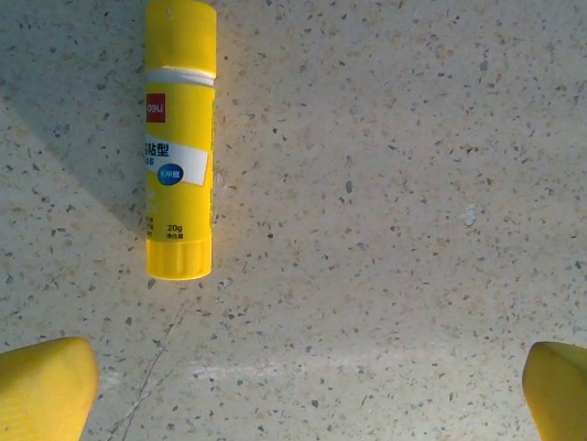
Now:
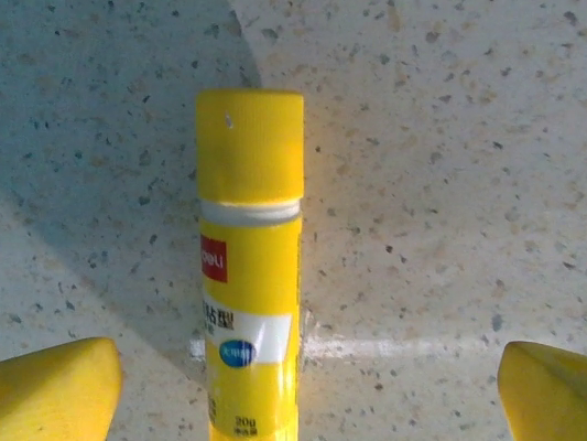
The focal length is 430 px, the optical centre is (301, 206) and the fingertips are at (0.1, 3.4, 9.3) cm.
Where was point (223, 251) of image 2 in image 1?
[163, 100]
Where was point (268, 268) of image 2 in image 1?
[193, 114]
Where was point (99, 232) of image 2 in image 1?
[64, 109]
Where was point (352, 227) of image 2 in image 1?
[250, 113]
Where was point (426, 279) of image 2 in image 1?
[300, 153]
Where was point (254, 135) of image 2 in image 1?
[186, 25]
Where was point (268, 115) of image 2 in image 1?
[195, 13]
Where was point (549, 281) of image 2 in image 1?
[379, 157]
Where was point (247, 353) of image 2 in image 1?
[177, 173]
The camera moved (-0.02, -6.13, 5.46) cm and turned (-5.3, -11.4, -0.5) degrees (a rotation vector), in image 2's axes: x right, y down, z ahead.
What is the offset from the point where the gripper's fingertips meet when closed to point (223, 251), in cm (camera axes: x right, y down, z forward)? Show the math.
In image 1: (163, 100)
Lens distortion: small
Without the rotation = (163, 100) rotated by (5.3, 11.4, 0.5) degrees = (252, 61)
Disparity in y = 61 − 251 = -190 px
Pixels from centre = 61 − 206 = -145 px
Depth = (focal length × move down − pixels from centre × move ahead) / disparity = (430 × (-6.13) − (-145) × 5.46) / (-190) = (-2635.9 − (-791.7)) / (-190) = -1844.2 / (-190) = 9.7 cm
Right of the camera = (x − centre x) × depth / focal length = (223 − 301) × 9.7 / 430 = -1.8 cm
Down from the camera = (y − centre y) × depth / focal length = (251 − 206) × 9.7 / 430 = 1.0 cm
From the fingertips = (right, down, depth) − fingertips = (-1.8, 1.0, 9.7) − (0.1, 3.4, 9.3) = (-1.9, -2.4, 0.4) cm
Between the fingers? no
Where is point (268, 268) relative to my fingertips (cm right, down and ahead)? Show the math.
In image 1: (193, 114)
Lens distortion: small
Without the rotation = (193, 114) rotated by (5.3, 11.4, 0.5) degrees = (280, 74)
Disparity in y = 74 − 268 = -194 px
Pixels from centre = 74 − 206 = -132 px
Depth = (focal length × move down − pixels from centre × move ahead) / disparity = (430 × (-6.13) − (-132) × 5.46) / (-194) = (-2635.9 − (-720.72)) / (-194) = -1915.18 / (-194) = 9.9 cm
Right of the camera = (x − centre x) × depth / focal length = (268 − 301) × 9.9 / 430 = -0.8 cm
Down from the camera = (y − centre y) × depth / focal length = (268 − 206) × 9.9 / 430 = 1.4 cm
From the fingertips = (right, down, depth) − fingertips = (-0.8, 1.4, 9.9) − (0.1, 3.4, 9.3) = (-0.9, -2.0, 0.6) cm
Between the fingers? maybe
